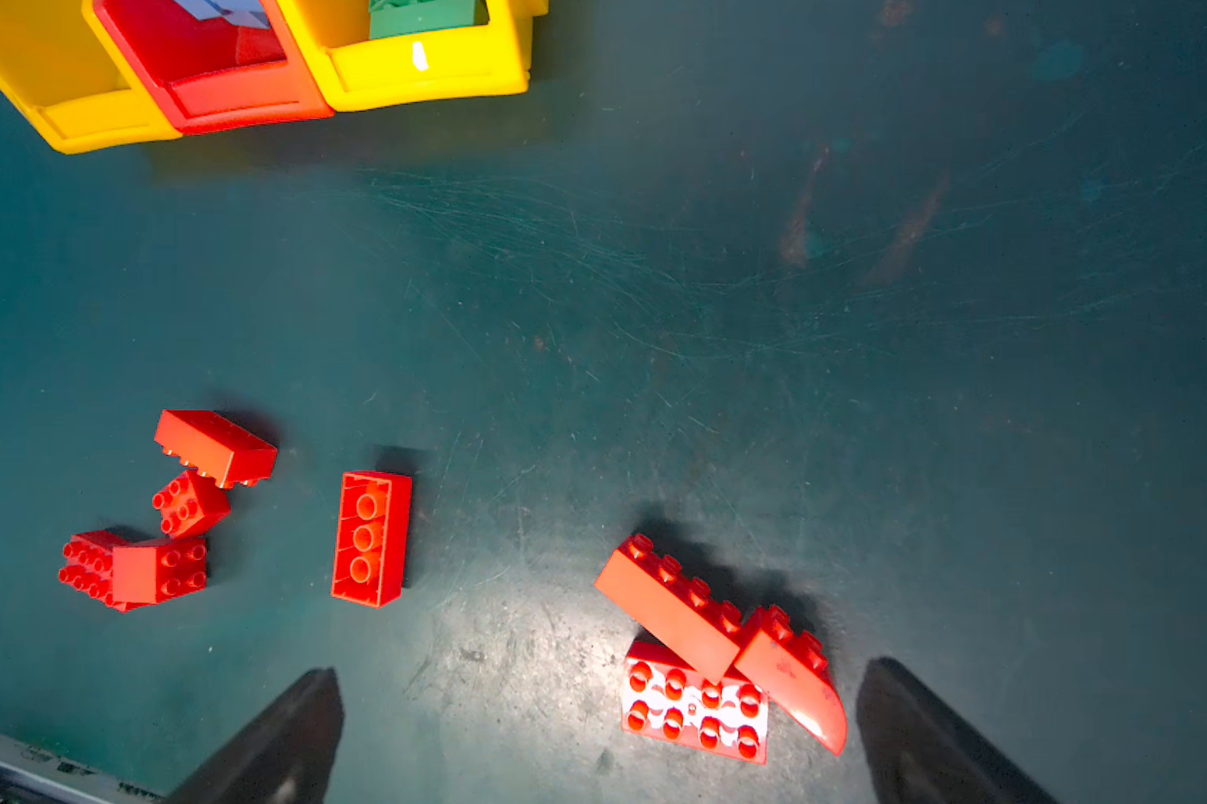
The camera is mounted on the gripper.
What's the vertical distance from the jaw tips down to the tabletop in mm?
Approx. 171 mm.

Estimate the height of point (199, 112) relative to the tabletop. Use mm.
Approx. 32 mm.

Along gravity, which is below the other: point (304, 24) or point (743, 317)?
Point (743, 317).

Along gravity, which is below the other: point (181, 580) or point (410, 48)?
Point (181, 580).

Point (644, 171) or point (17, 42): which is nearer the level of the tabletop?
Point (644, 171).

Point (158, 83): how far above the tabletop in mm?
Approx. 48 mm.

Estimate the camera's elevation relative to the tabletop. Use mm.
Approx. 263 mm.

